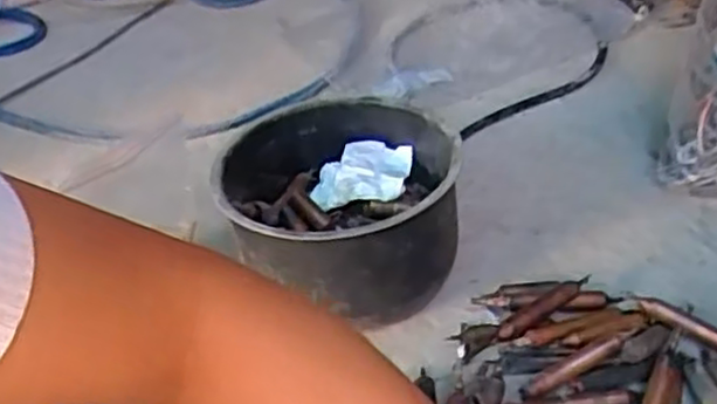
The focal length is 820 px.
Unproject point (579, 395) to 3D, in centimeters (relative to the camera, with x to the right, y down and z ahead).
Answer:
(18.9, 16.5, 69.4)

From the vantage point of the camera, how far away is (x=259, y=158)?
0.848 m

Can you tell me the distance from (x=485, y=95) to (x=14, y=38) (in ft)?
2.454

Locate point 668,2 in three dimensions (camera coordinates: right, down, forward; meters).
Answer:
(0.460, -0.294, 1.226)

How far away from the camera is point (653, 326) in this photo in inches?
28.42

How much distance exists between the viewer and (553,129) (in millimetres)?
1012

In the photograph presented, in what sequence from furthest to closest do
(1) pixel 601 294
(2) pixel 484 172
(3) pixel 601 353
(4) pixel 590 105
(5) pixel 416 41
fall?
(5) pixel 416 41 > (4) pixel 590 105 > (2) pixel 484 172 > (1) pixel 601 294 > (3) pixel 601 353

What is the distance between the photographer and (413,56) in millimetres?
1194

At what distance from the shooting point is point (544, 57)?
44.29 inches

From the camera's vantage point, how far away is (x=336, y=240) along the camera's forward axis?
0.699 meters

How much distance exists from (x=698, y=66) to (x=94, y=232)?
727 millimetres

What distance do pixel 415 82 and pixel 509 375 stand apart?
0.508 m

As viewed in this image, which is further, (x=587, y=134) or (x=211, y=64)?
(x=211, y=64)

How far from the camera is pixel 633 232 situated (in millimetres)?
857

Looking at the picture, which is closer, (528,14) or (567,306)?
(567,306)

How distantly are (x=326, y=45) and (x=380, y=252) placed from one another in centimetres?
60.6

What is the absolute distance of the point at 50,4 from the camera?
4.363 ft

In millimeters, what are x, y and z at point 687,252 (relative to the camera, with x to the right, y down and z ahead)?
(332, 51, 821)

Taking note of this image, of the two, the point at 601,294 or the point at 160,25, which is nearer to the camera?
the point at 601,294

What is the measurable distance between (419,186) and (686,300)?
0.279 meters

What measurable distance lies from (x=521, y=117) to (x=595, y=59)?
165 millimetres

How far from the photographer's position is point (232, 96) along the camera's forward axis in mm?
1277

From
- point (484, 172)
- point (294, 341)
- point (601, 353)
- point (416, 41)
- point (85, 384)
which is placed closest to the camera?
point (85, 384)
